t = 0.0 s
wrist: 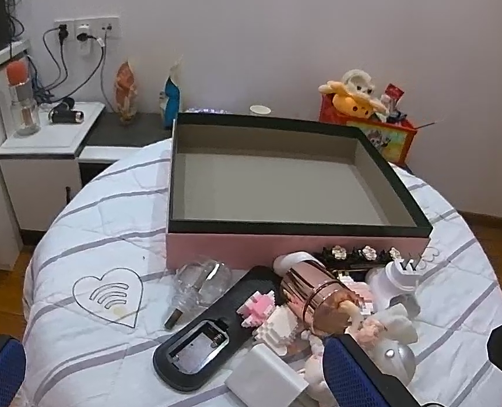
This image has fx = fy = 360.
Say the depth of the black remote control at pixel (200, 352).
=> 263 millimetres
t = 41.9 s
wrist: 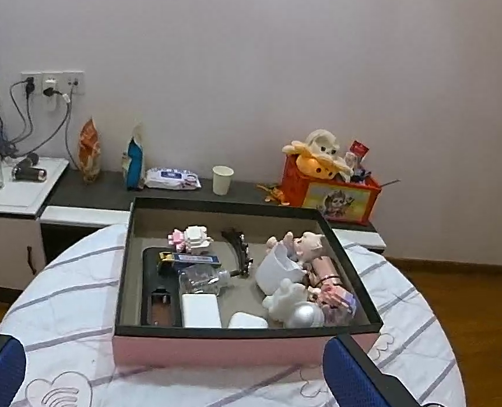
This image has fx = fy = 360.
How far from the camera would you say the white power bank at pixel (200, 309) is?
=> 366 millimetres
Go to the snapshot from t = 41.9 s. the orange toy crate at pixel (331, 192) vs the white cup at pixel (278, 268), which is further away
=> The orange toy crate
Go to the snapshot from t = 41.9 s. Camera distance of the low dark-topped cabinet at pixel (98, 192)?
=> 1150 millimetres
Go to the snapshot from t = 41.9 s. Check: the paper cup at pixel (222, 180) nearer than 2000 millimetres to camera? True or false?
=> True
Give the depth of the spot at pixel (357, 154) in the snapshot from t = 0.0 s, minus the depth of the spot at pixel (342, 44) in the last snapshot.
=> -687 millimetres
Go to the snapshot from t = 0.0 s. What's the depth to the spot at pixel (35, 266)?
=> 320 millimetres
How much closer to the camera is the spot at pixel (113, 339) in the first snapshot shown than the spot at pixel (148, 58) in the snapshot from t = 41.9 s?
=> 880 millimetres
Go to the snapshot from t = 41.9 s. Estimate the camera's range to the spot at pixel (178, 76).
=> 1192 millimetres
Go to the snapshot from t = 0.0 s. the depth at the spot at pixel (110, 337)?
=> 261 millimetres
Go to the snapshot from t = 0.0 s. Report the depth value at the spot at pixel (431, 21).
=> 1178 millimetres
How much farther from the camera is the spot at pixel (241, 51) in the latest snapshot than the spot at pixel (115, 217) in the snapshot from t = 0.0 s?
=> 816 millimetres
